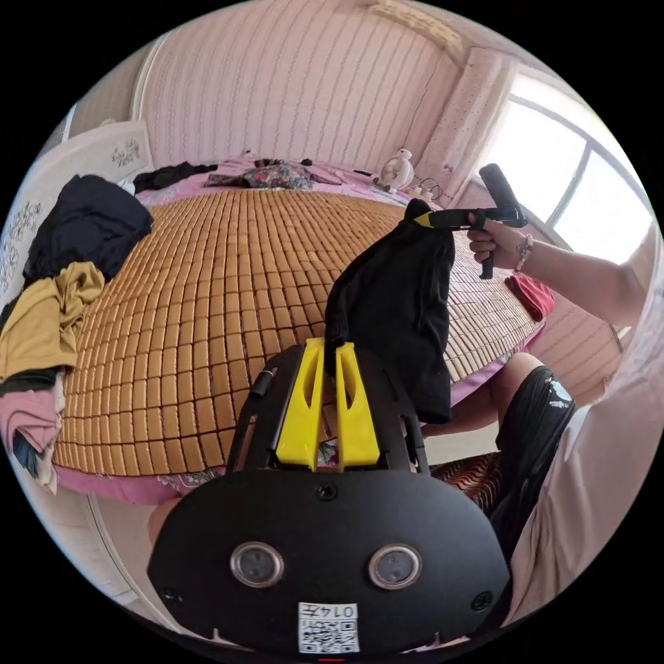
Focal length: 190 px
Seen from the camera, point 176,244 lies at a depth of 32 cm.
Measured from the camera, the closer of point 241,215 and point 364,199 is point 241,215.
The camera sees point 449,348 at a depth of 32 cm.
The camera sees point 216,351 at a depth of 22 cm.
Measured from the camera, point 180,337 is 22 cm away.
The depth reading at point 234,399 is 19 cm.
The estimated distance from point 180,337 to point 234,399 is 12 cm.
